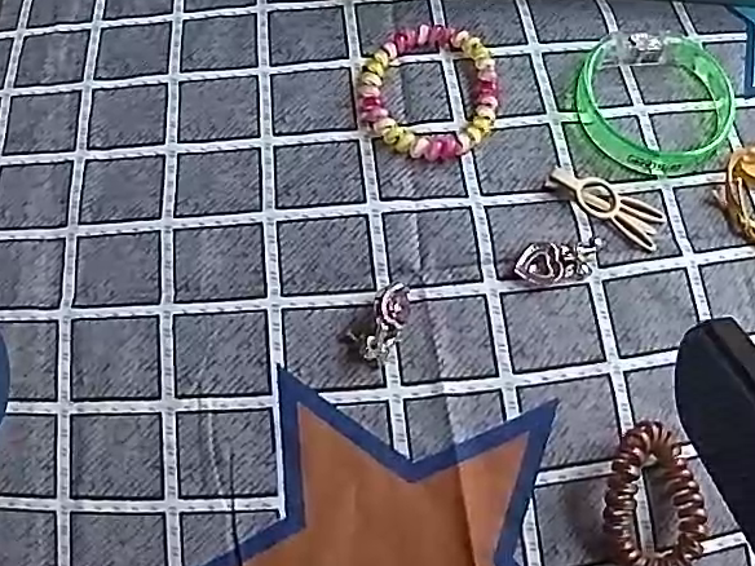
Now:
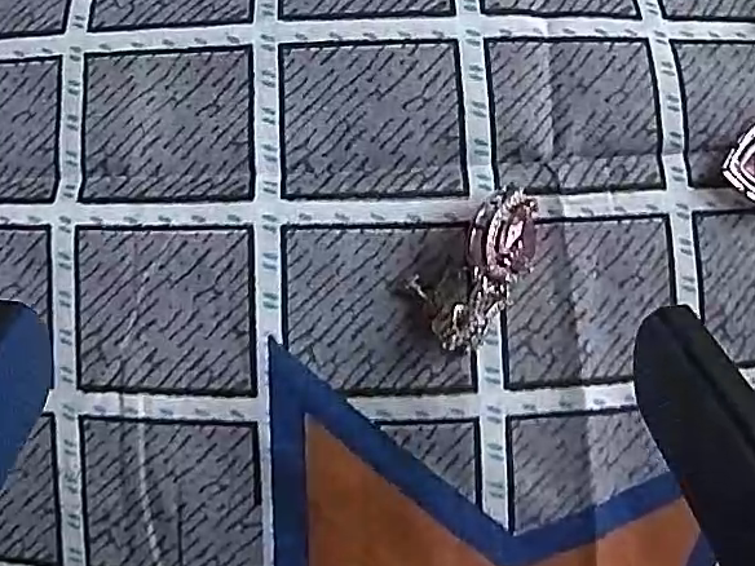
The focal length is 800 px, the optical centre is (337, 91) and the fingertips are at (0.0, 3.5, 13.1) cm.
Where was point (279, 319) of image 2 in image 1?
[282, 355]
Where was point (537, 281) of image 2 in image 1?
[414, 330]
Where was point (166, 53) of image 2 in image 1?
[217, 228]
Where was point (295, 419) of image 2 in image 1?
[292, 405]
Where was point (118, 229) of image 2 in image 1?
[196, 315]
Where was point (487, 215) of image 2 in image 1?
[385, 298]
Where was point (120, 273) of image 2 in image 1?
[197, 337]
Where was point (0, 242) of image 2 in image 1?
[130, 325]
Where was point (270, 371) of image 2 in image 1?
[278, 381]
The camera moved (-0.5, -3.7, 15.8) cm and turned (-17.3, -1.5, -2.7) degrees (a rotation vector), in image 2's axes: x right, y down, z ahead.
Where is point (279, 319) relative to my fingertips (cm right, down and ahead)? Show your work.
In image 1: (282, 355)
Lens distortion: small
Corrected for the turn = (282, 355) rotated by (17.3, 1.5, 2.7) degrees = (299, 102)
Disparity in y = 102 − 319 = -217 px
Pixels from centre = 102 − 91 = 11 px
Depth = (focal length × move down − pixels from centre × move ahead) ÷ disparity = (800 × (-3.7) − 11 × 15.8) ÷ (-217) = (-2960 − 173.8) ÷ (-217) = -3133.8 ÷ (-217) = 14.4 cm
Right of the camera = (x − centre x) × depth ÷ focal length = (279 − 337) × 14.4 ÷ 800 = -1.0 cm
Down from the camera = (y − centre y) × depth ÷ focal length = (319 − 91) × 14.4 ÷ 800 = 4.1 cm
From the fingertips = (right, down, depth) − fingertips = (-1.0, 4.1, 14.4) − (0.0, 3.5, 13.1) = (-1.0, 0.6, 1.3) cm
Between the fingers? maybe
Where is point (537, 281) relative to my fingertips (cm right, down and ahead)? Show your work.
In image 1: (414, 330)
Lens distortion: small
Corrected for the turn = (414, 330) rotated by (17.3, 1.5, 2.7) degrees = (426, 86)
Disparity in y = 86 − 281 = -195 px
Pixels from centre = 86 − 91 = -5 px
Depth = (focal length × move down − pixels from centre × move ahead) ÷ disparity = (800 × (-3.7) − (-5) × 15.8) ÷ (-195) = (-2960 − (-79)) ÷ (-195) = -2881 ÷ (-195) = 14.8 cm
Right of the camera ≈ 3.9 cm
Down from the camera ≈ 3.7 cm
From the fingertips = (right, down, depth) − fingertips = (3.9, 3.7, 14.8) − (0.0, 3.5, 13.1) = (3.9, 0.2, 1.7) cm
Between the fingers? no
